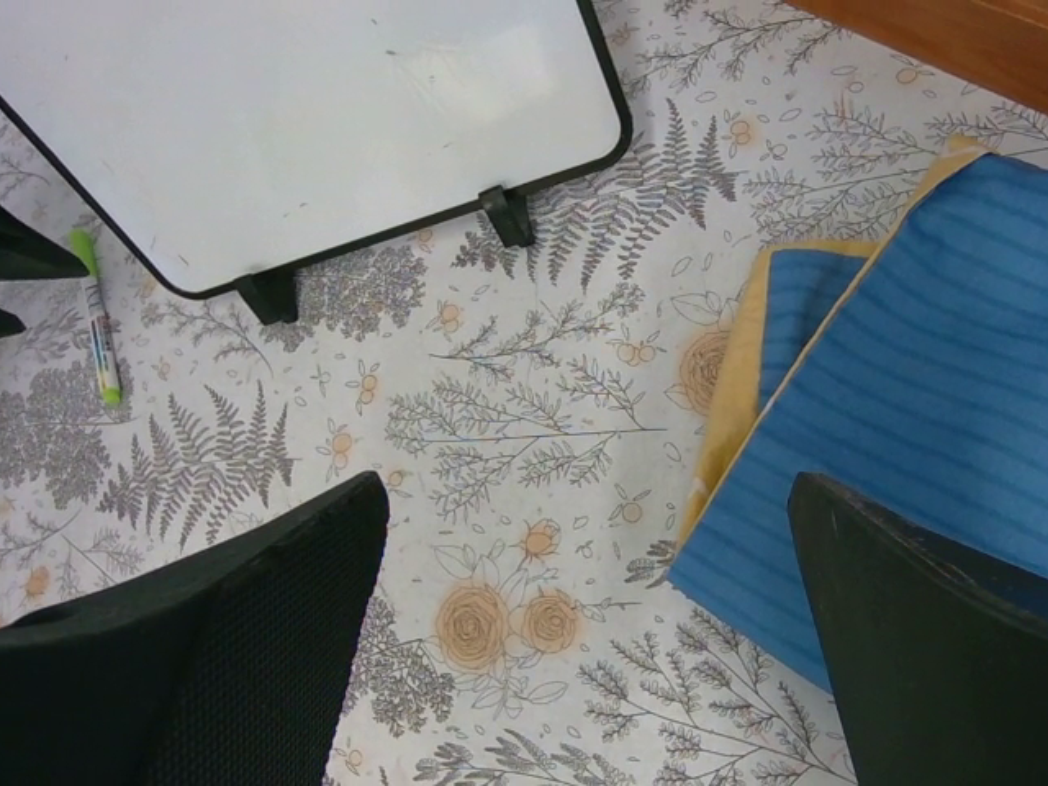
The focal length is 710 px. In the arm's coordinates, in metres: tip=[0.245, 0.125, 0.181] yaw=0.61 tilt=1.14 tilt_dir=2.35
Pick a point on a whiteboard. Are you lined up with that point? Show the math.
Whiteboard: pixel (267, 130)
Going straight down, the gripper lands at: (724, 527)
Offset right in the image ≈ -0.204 m
Offset up in the image ≈ 0.194 m
Image right, in the arm's axes = (cos(yaw), sin(yaw)) = (cos(0.61), sin(0.61)) = (0.820, 0.573)
Image up, in the arm's axes = (-sin(yaw), cos(yaw)) = (-0.573, 0.820)
Move = offset right × image right + offset up × image up = -0.204 × (0.820, 0.573) + 0.194 × (-0.573, 0.820) = (-0.278, 0.042) m
Goal = tip + move = (0.245, 0.125) + (-0.278, 0.042) = (-0.033, 0.167) m
Distance to move = √((-0.278)² + 0.042²) = 0.281 m
Lined up (within 0.02 m)? 0.281 ≥ 0.02, so no
